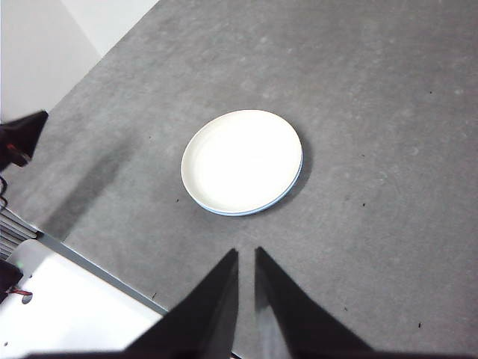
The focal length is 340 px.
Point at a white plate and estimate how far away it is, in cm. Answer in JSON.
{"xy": [241, 164], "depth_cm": 56.6}
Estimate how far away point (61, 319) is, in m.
0.513
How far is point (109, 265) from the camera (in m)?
0.542
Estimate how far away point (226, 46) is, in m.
0.775
